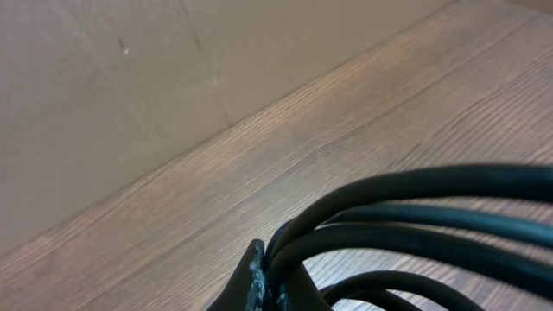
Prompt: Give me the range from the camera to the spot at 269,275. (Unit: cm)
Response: 7 cm.

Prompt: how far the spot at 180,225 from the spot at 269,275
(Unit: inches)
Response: 17 in.

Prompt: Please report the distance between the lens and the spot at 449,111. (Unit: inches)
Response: 20 in.

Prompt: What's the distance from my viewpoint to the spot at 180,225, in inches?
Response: 18 in.

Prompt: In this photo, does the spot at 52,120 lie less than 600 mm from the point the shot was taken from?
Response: Yes.

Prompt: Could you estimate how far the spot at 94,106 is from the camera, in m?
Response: 0.40 m.

